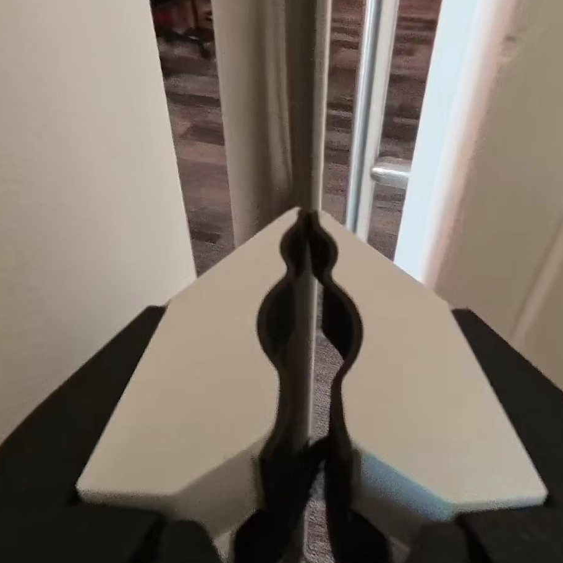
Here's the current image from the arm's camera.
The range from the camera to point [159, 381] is 8 cm.
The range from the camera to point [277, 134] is 12 cm.
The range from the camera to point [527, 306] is 24 cm.
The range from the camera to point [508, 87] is 18 cm.
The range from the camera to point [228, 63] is 12 cm.
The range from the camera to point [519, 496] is 6 cm.
